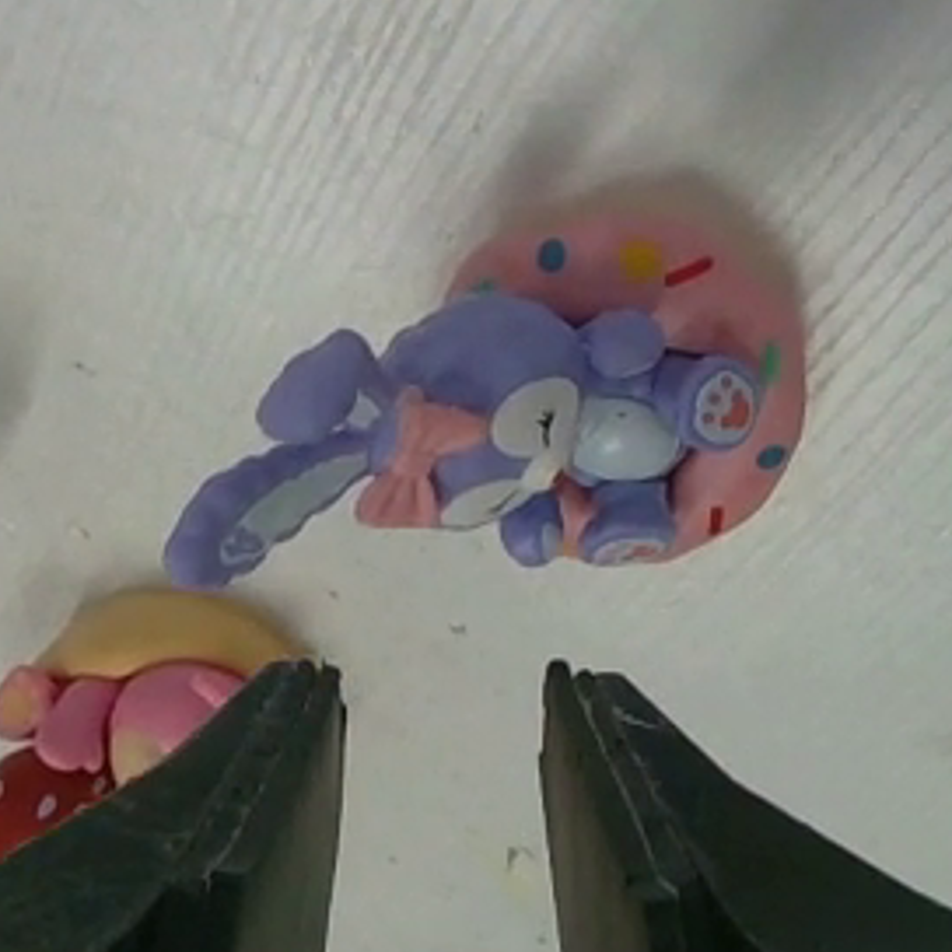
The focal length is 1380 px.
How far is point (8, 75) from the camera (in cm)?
23.7
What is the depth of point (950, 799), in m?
0.27
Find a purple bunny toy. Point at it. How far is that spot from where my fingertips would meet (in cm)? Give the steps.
Where the fingertips would meet: pixel (417, 613), depth ~ 14.9 cm
Purple bunny toy: pixel (495, 400), depth ~ 19.1 cm
Ahead = object depth - fingertip depth = 19.1 - 14.9 = 4.2 cm
Right of the fingertips ~ 1.0 cm
Down from the fingertips ~ -2.4 cm
Distance = sqrt(ahead**2 + right**2 + down**2) = sqrt(4.2**2 + 1.0**2 + (-2.4)**2) = 4.9 cm
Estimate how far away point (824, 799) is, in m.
0.27
